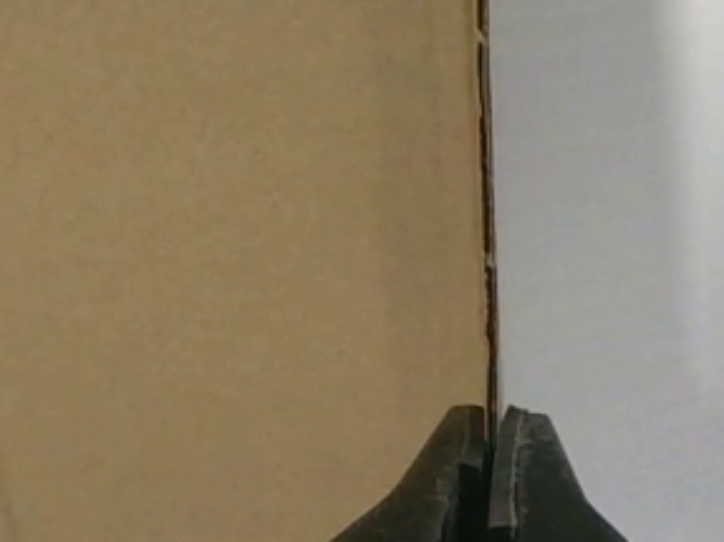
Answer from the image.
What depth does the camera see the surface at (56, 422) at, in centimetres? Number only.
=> 20.2
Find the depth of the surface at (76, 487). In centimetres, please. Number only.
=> 20.7
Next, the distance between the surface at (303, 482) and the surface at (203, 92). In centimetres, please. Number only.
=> 7.2
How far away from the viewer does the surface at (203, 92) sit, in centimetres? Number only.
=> 18.1
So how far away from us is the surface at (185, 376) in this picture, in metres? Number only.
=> 0.198
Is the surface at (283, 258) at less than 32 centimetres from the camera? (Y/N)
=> Y.
